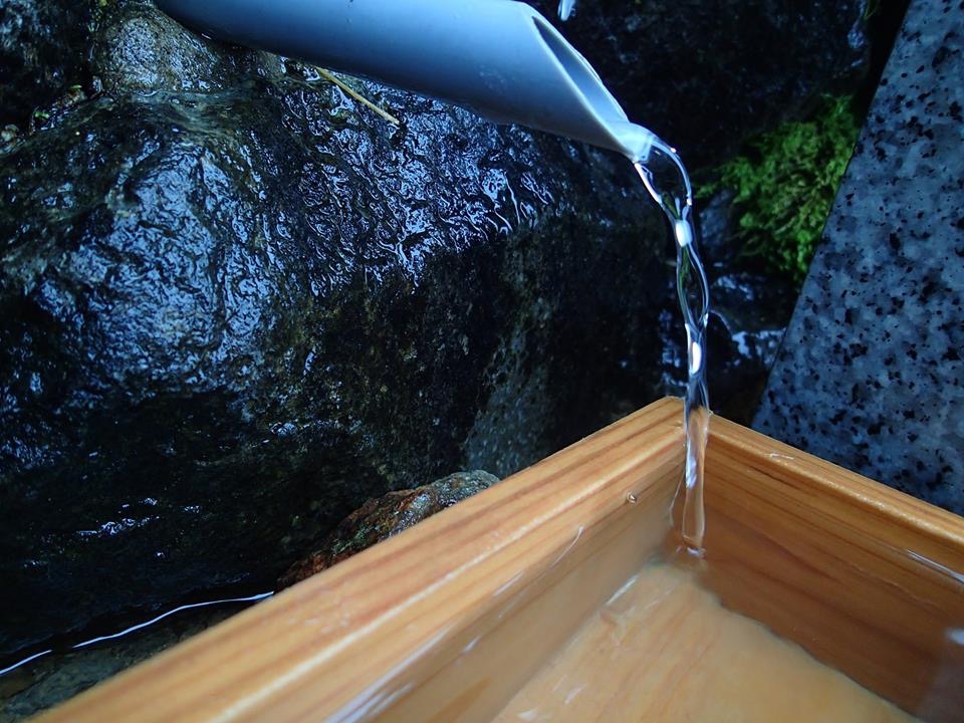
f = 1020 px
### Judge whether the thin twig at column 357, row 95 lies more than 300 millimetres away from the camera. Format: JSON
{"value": true}

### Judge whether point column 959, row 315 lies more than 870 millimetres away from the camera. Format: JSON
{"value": false}

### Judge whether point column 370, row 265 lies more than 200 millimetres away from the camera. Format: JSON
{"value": true}

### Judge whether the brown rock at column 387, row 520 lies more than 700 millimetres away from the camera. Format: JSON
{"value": false}

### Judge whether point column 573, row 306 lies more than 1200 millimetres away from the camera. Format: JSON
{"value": false}

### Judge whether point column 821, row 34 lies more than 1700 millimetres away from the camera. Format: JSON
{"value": false}

